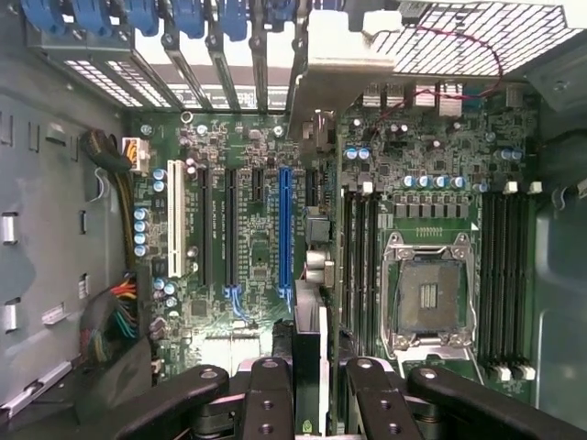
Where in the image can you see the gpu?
[308,320]

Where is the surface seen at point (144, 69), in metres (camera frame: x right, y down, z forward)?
(-0.079, -0.083, 0.191)

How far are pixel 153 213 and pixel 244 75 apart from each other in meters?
0.130

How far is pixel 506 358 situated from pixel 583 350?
0.055 meters

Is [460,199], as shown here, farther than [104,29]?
Yes

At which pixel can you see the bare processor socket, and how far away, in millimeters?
(426, 293), 290 millimeters

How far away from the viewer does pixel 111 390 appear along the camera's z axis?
19.7cm

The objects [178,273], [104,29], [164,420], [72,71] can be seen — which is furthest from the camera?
[178,273]

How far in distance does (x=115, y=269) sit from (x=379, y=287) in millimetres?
199

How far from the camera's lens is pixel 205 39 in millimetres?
167

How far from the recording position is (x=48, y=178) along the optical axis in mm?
183

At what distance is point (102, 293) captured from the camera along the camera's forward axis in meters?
0.224

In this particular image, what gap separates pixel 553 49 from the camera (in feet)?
0.672

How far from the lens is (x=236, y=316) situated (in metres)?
0.281

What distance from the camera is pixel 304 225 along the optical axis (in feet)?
0.921

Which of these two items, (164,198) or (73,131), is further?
(164,198)

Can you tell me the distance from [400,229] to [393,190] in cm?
3.2

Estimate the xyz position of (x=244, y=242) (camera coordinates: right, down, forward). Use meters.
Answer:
(-0.037, 0.014, 0.280)

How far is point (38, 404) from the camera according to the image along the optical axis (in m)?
0.162
